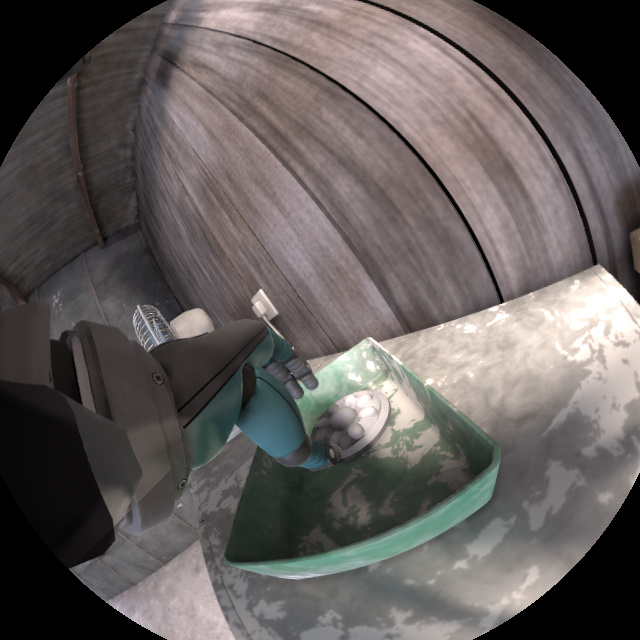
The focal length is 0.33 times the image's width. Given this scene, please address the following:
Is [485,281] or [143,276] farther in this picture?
[143,276]

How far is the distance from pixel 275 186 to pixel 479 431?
1.447 feet

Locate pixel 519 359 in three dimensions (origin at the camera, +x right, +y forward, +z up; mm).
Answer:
(184, 133, -36)

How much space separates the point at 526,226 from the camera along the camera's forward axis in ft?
0.50

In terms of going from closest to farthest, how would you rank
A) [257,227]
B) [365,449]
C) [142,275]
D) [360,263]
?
1. [365,449]
2. [360,263]
3. [257,227]
4. [142,275]

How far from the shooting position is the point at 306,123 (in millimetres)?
238

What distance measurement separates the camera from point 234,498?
202 mm

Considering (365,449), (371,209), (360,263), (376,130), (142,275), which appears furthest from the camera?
(142,275)

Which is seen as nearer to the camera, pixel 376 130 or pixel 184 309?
pixel 376 130

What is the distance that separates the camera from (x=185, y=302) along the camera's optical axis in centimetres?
133.7

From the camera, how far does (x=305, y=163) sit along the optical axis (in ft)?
0.94

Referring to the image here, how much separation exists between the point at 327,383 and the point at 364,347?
0.235ft

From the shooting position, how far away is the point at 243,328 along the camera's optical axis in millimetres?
108

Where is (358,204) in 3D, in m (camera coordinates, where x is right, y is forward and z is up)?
(0.057, 0.283, 0.172)

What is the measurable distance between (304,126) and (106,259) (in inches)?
81.19

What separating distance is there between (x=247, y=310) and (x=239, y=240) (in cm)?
25.9

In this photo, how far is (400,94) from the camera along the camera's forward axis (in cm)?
14.5

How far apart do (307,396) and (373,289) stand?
0.20 m

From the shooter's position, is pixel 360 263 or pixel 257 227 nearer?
pixel 360 263

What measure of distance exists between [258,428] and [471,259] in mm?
296

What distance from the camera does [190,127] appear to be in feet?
1.19

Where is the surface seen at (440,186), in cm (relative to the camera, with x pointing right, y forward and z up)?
(15.8, 21.0, 17.5)

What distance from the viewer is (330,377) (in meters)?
0.29
